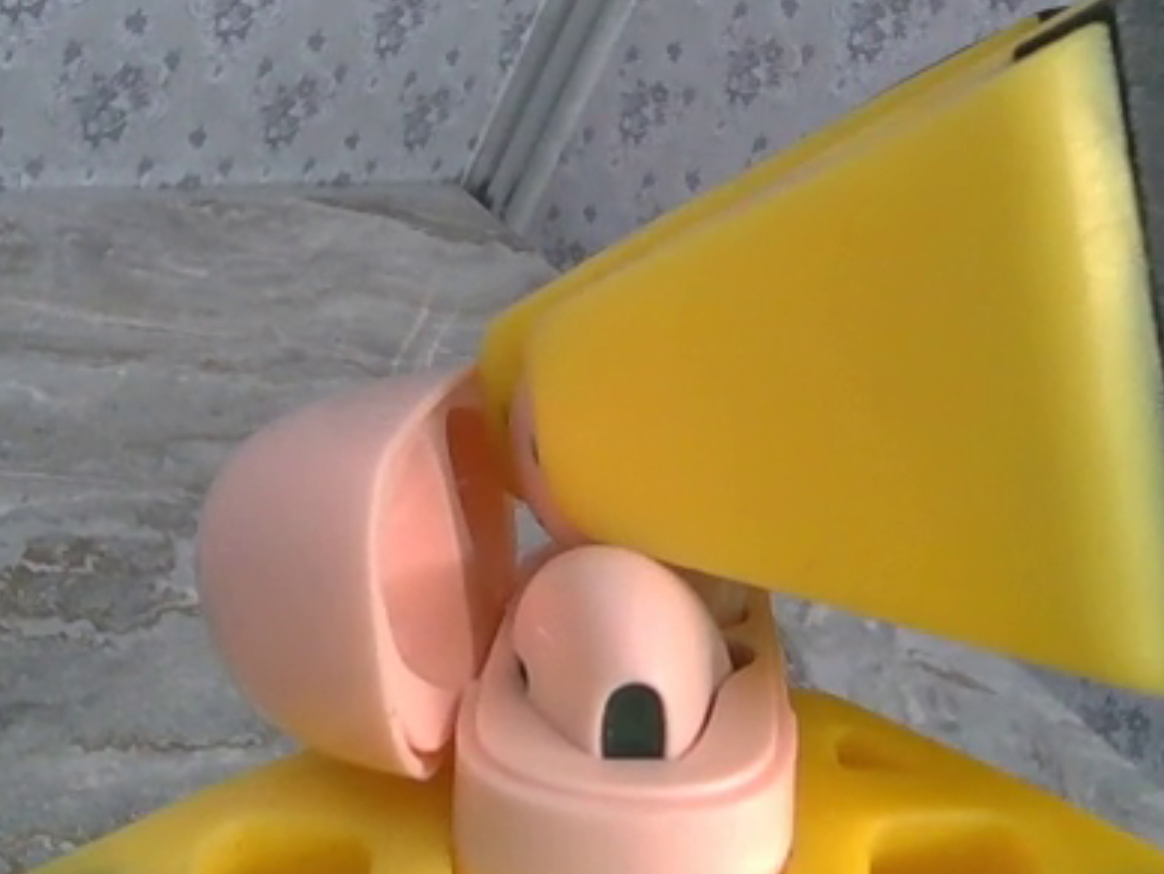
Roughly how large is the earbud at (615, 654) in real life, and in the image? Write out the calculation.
True size ≈ 1.2 cm
Opposite edges: (516, 612), (714, 697)
Size in the image = √((714 − 516)² + (697 − 612)²) = 215 px
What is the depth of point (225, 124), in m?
0.645
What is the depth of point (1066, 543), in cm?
5.6
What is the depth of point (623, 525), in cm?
6.6
